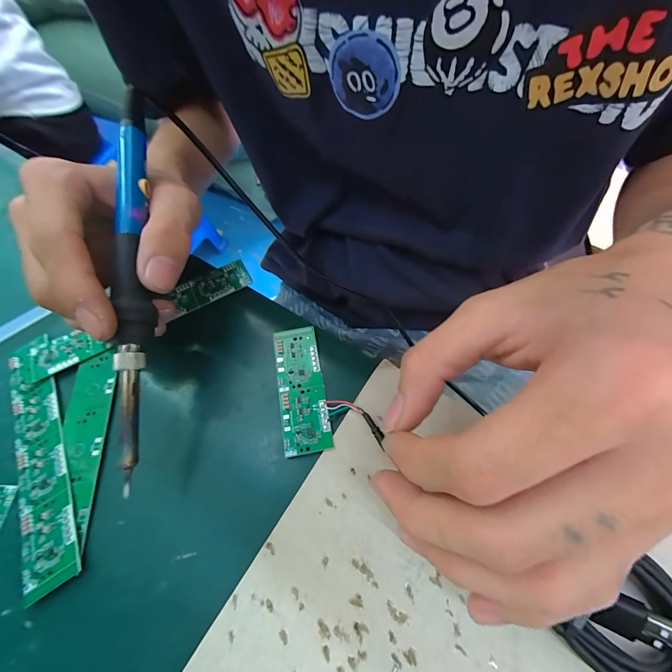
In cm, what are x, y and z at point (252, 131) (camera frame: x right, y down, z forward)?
(-7.4, -18.4, 28.1)

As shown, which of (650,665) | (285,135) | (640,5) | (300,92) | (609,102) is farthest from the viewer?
(285,135)

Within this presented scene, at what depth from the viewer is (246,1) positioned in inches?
7.49

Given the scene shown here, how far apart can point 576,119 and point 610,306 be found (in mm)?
170

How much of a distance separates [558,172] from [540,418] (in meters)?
0.21

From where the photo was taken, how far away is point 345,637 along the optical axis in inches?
5.12

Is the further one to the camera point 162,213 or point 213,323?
point 213,323

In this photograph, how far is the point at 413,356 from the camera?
4.86 inches

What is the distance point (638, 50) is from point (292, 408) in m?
0.25

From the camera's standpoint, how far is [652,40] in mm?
149

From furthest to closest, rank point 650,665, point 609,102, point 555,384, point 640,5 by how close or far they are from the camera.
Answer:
point 609,102, point 640,5, point 650,665, point 555,384

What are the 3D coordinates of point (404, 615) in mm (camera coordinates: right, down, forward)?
(28, 113, 132)

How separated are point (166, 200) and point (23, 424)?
0.15 meters

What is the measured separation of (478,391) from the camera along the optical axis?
1.114ft

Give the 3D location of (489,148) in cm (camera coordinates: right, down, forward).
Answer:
(10.9, -13.3, 22.2)

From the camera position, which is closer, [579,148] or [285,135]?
[579,148]

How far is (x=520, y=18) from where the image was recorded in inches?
6.41

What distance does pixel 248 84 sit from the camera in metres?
0.25

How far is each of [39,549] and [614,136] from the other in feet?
1.23

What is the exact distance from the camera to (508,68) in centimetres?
18.5

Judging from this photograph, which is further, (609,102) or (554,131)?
(554,131)

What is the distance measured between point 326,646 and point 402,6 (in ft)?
1.02

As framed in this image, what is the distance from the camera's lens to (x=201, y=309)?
21.1 centimetres
